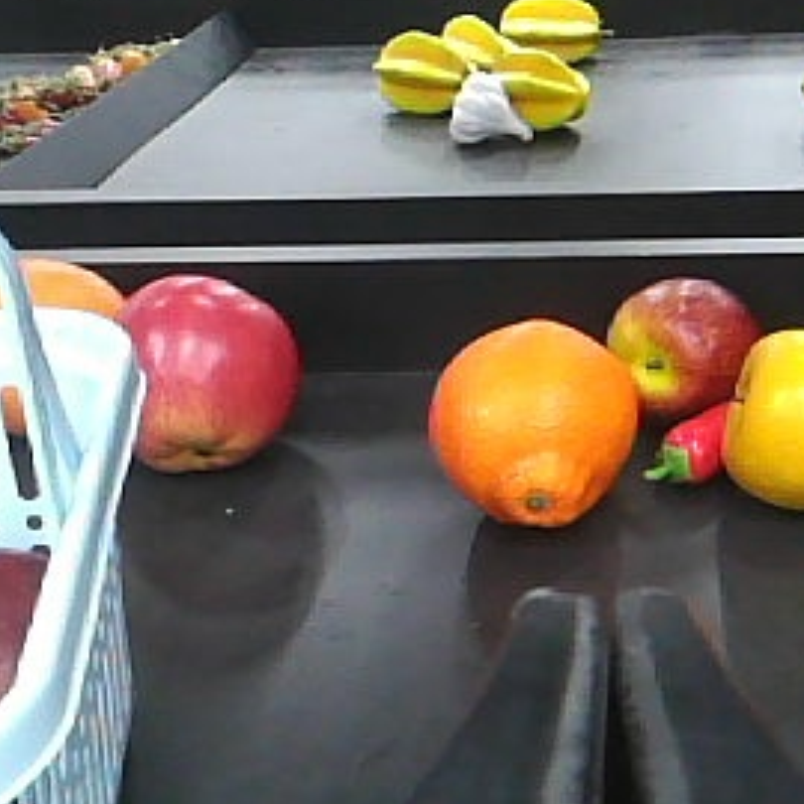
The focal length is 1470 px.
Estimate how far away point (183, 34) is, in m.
1.60
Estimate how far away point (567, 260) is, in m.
0.81
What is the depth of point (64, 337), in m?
0.52
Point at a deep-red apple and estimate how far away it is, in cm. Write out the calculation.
Location: (221, 358)
Endpoints: (203, 278), (225, 467)
Span in pixels = √((225 − 203)² + (467 − 278)²) = 190 px
Physical span ≈ 9.4 cm
Depth = focal length × physical span ÷ span in pixels = 1470 × 9.4 ÷ 190 = 72.7 cm
